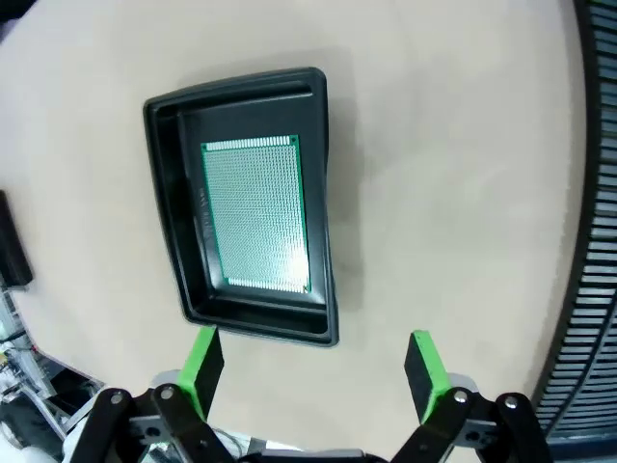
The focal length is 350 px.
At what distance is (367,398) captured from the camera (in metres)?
0.293

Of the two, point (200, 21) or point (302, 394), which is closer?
point (200, 21)

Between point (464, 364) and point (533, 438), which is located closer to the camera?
point (533, 438)

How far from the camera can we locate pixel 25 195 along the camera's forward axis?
381mm

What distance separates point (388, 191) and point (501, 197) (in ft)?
0.246

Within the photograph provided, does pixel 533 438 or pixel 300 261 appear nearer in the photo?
pixel 533 438

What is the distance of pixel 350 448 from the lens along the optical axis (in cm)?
32.9

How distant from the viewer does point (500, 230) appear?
20.2 cm

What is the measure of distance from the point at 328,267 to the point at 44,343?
70.6cm

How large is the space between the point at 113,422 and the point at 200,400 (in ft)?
0.102

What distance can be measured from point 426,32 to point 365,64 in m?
0.044

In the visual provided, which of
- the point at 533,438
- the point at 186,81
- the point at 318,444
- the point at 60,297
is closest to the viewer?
the point at 533,438

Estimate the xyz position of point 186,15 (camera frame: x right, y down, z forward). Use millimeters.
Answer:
(-95, -173, 215)

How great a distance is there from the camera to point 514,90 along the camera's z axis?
169 millimetres

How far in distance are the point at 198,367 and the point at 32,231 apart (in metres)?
0.491

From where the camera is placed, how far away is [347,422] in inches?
12.33

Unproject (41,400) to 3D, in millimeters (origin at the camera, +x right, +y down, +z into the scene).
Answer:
(-1374, 825, 1243)

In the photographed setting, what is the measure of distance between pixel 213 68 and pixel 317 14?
8.6cm

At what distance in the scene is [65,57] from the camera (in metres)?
0.268

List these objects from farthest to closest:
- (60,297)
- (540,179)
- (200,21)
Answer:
(60,297)
(200,21)
(540,179)

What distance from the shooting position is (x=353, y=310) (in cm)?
26.2

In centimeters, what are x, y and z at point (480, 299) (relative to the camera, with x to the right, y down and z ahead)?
(12.3, 4.2, 22.4)

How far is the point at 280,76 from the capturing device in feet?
0.606
